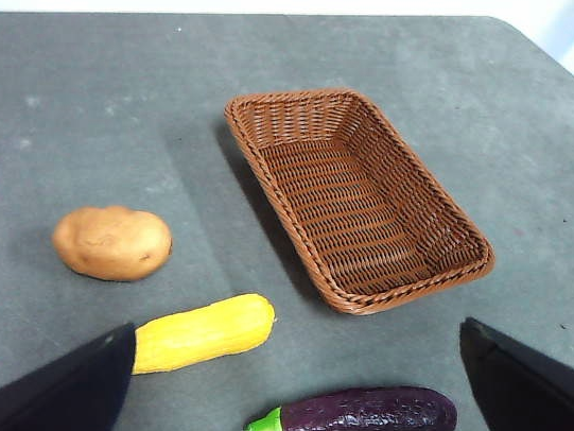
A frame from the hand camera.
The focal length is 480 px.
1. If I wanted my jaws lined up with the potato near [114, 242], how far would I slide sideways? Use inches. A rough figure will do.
left 6 in
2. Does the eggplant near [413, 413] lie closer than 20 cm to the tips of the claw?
no
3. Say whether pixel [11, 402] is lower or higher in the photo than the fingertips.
lower
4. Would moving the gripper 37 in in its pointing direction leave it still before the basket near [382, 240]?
no
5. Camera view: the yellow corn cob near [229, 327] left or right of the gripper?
left
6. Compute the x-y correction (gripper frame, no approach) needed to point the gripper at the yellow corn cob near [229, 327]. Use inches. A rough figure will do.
left 2 in; down 5 in
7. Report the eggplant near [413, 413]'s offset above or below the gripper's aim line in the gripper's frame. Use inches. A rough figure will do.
down 7 in
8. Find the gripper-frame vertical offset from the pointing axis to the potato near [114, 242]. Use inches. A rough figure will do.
down 3 in
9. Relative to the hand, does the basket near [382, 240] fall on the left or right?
right
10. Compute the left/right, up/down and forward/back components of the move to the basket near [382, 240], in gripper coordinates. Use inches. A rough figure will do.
right 4 in; down 5 in; forward 15 in
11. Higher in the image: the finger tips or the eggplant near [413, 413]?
the finger tips
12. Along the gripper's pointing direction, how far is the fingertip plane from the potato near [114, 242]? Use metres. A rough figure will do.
~0.25 m
